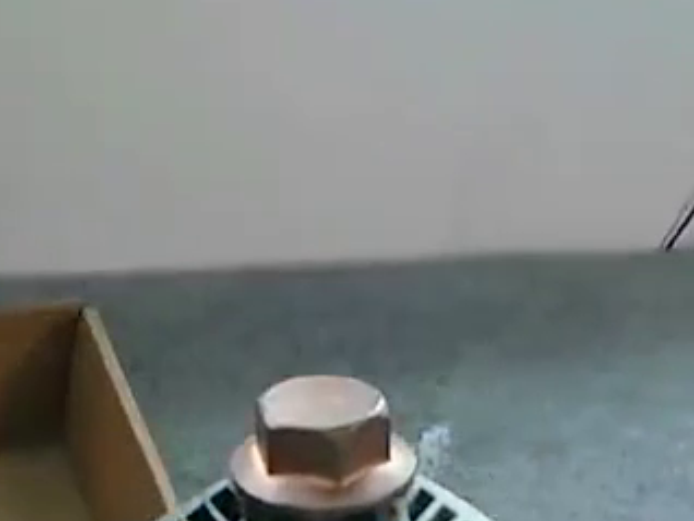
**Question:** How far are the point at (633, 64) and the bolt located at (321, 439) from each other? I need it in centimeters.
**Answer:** 50.6 cm

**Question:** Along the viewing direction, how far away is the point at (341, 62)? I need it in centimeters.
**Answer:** 48.2 cm

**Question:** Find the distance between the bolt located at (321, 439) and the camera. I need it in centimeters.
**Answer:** 11.1 cm

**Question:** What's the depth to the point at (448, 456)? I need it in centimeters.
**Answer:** 45.7 cm

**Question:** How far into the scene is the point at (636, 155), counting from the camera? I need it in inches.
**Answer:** 24.4 in

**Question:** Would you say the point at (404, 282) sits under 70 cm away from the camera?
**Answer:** Yes

